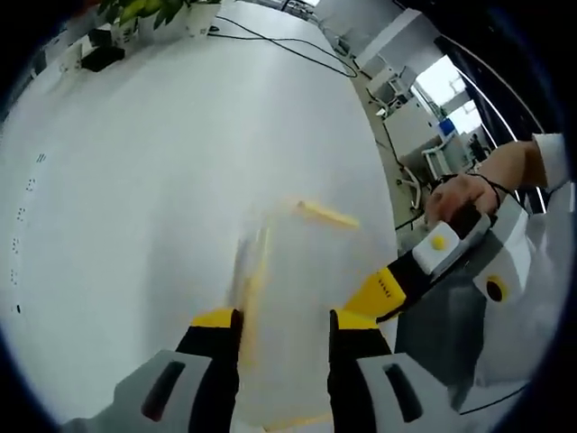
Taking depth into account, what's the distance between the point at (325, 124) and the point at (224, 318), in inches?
13.3 in
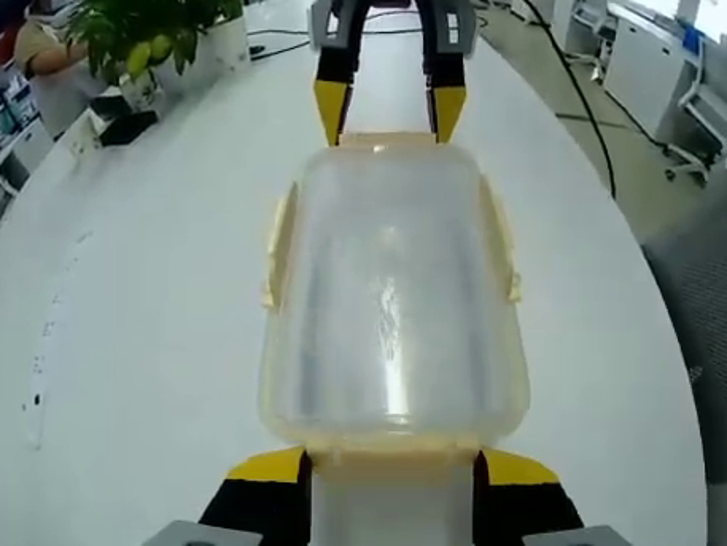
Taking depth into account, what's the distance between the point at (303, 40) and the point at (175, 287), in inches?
24.1 in
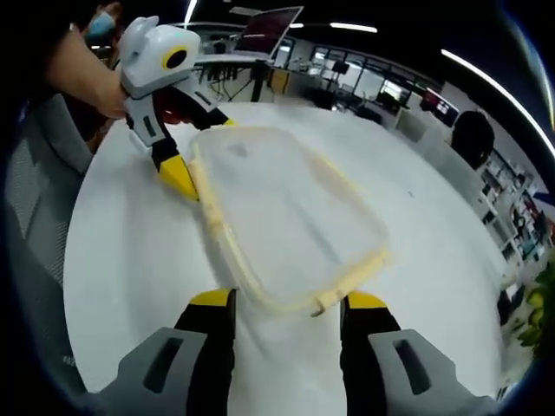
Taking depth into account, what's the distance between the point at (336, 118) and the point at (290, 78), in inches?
179.5 in
